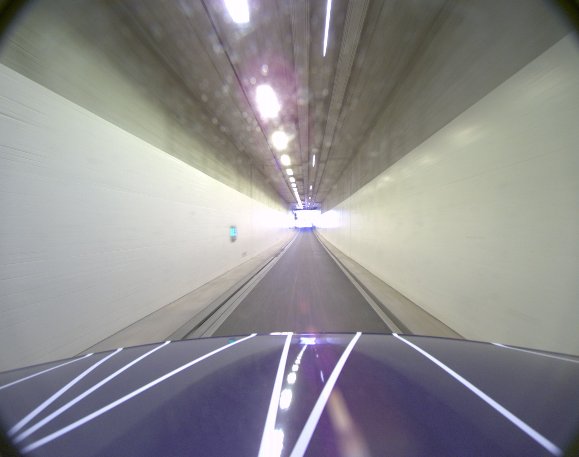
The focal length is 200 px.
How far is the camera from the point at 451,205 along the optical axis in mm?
2887

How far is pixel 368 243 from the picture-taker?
683cm

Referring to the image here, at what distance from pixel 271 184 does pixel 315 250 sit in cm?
609

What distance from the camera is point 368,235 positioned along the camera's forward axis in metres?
6.90

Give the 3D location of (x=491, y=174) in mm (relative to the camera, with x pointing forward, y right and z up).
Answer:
(2257, 2232, 620)

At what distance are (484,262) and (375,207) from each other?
156 inches

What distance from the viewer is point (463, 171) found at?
8.77 feet

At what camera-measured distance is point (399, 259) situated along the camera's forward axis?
449 cm

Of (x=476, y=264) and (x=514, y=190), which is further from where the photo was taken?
(x=476, y=264)

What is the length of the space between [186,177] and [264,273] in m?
4.38

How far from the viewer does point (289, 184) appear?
15782 mm

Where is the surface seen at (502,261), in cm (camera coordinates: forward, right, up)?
(214, 222, -32)

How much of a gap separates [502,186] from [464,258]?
3.17 feet

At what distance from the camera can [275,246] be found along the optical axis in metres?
17.4

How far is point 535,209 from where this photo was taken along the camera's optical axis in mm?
1825

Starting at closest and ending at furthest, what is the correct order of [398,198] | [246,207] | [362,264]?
[398,198]
[362,264]
[246,207]

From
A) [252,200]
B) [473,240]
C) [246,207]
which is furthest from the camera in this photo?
[252,200]

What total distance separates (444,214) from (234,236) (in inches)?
253

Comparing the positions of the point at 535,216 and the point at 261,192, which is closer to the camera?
the point at 535,216

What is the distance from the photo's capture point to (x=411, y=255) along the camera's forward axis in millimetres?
3993

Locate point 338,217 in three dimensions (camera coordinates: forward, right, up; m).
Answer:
(13.66, 3.21, 0.87)

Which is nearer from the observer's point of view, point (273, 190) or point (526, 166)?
point (526, 166)

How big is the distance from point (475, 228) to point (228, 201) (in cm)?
658
